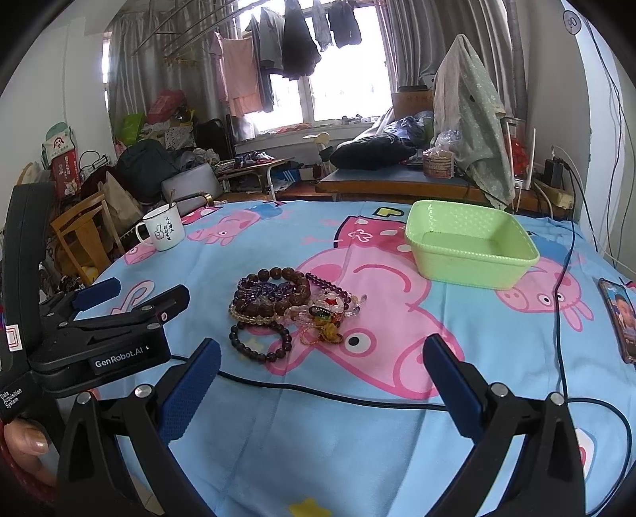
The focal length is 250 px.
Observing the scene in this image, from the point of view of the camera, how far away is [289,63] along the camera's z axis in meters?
1.183

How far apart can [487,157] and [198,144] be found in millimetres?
2510

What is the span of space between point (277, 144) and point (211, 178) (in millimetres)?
662

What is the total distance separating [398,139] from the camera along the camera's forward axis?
0.669 meters

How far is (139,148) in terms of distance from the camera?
3.915 ft

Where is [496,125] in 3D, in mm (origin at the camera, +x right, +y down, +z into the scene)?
(366, -301, 338)

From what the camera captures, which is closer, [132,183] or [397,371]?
[397,371]

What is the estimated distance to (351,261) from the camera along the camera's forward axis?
1.077ft

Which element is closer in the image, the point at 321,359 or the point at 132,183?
the point at 321,359

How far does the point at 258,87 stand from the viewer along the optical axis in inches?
50.81

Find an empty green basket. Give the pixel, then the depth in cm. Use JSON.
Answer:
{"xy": [473, 275], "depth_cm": 23.5}

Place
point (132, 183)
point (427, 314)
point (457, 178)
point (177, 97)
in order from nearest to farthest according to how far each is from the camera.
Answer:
point (427, 314) < point (457, 178) < point (132, 183) < point (177, 97)

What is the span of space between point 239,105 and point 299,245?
5.709 feet

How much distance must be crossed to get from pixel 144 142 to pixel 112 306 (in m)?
1.611

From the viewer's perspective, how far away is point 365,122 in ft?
5.180

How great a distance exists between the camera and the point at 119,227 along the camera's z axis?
1.172m

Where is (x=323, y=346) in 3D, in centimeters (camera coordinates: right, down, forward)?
(0.3, 7.0, 21.7)

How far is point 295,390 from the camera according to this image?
182mm
